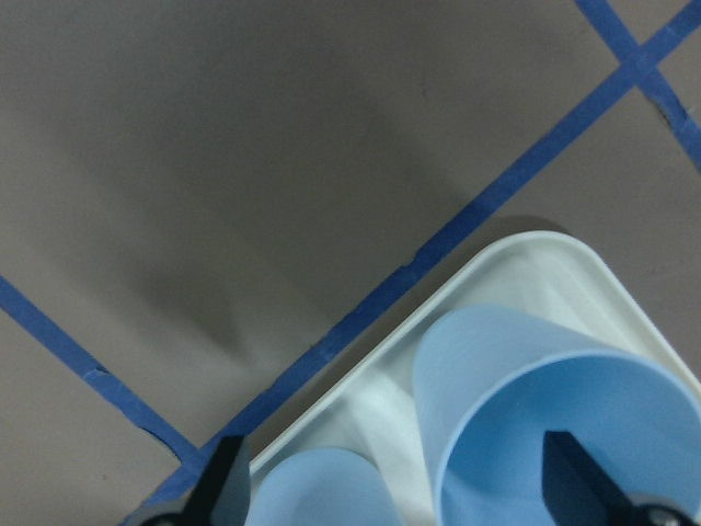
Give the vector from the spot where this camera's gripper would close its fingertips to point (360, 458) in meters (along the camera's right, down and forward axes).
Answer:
(-0.009, 0.022, 0.049)

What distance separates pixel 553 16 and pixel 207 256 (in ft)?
0.531

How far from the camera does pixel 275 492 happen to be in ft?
0.616

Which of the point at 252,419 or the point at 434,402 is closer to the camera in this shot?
the point at 434,402

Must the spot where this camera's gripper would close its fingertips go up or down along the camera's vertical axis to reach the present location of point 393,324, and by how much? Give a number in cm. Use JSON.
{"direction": "up", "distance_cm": 3.3}

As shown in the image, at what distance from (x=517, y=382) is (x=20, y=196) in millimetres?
208

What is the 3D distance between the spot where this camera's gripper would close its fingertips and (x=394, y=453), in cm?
6.3

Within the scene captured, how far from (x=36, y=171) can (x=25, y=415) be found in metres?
0.098

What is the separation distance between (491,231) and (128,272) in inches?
5.69

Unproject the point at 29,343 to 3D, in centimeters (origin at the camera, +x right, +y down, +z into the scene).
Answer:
(-12.7, 3.1, 19.8)

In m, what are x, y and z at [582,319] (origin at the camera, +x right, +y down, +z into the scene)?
(0.097, 0.023, 0.215)

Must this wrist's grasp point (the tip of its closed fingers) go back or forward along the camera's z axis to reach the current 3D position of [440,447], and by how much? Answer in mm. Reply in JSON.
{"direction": "back", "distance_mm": 30}

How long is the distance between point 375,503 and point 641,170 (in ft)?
0.550

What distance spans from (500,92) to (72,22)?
0.519 feet

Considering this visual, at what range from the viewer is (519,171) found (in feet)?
0.668

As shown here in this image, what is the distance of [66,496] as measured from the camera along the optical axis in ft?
0.694

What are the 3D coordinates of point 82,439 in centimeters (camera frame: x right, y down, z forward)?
(-11.1, 7.2, 20.8)

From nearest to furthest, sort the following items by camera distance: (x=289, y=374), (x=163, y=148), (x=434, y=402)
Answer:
(x=434, y=402) → (x=163, y=148) → (x=289, y=374)

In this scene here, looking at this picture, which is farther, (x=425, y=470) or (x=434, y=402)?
(x=425, y=470)

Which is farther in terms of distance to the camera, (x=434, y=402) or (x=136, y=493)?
(x=136, y=493)

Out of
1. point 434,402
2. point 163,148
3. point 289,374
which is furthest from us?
point 289,374

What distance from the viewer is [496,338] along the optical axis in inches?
6.26

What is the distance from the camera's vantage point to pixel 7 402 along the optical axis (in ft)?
0.662

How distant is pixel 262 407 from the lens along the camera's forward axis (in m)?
0.212

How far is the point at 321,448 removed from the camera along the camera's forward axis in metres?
0.211

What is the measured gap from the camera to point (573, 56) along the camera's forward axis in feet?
0.646

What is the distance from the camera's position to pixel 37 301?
0.196 meters
